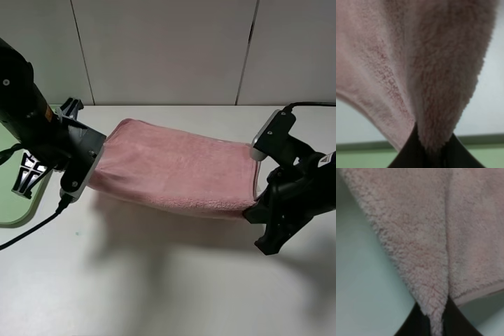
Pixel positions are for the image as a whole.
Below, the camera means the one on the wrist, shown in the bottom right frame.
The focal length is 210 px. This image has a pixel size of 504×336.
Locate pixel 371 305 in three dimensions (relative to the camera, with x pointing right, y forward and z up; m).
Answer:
(-0.049, 0.218, -0.054)

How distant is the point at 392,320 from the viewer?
21.6 cm

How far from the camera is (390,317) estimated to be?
0.217 metres

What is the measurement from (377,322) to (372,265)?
0.191 feet

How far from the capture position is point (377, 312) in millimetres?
217

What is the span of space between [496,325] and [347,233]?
0.588 feet

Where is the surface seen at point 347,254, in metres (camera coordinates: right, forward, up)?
(-0.075, 0.223, -0.003)

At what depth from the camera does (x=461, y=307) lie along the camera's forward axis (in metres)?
0.216

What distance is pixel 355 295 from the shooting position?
0.719 feet

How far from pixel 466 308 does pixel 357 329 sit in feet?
0.364

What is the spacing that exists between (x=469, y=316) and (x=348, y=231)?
15.2cm

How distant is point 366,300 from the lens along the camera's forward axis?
21.9cm

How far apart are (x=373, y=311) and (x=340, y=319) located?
0.107 feet

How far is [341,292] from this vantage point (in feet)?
0.720

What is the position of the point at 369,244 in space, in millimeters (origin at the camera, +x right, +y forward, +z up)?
(-52, 224, 8)

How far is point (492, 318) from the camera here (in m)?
0.215

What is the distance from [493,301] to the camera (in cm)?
21.7

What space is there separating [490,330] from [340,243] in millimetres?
177
